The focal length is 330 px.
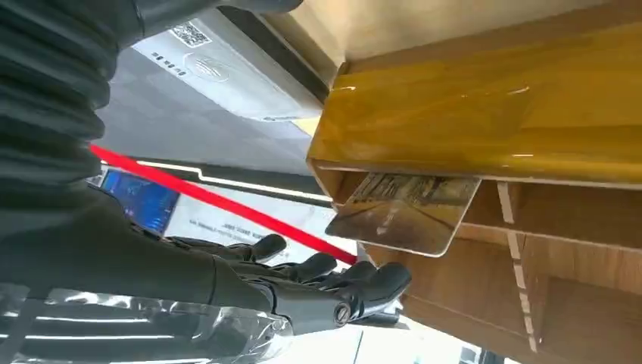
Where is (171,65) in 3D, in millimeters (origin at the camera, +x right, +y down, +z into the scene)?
(-98, -77, 212)

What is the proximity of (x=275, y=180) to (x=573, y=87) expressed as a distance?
13.742 ft

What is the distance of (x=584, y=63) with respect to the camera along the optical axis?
112 millimetres

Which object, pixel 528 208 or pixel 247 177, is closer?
pixel 528 208

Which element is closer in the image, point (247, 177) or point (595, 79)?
point (595, 79)

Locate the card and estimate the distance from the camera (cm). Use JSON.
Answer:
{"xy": [404, 213], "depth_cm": 12.9}

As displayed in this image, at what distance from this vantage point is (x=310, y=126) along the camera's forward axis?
319 mm

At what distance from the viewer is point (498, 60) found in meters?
0.134

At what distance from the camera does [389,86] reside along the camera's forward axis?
16.9 cm

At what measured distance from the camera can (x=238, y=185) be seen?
4.703m

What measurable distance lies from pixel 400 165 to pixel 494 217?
46mm

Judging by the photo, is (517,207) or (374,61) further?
(374,61)

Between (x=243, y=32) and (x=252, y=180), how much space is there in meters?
4.461

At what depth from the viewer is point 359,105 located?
178 mm

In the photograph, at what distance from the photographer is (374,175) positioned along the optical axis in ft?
0.525

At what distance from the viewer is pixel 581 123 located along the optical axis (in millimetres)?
107

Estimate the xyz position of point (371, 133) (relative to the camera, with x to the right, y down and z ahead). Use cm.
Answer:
(2.5, -2.6, 16.6)
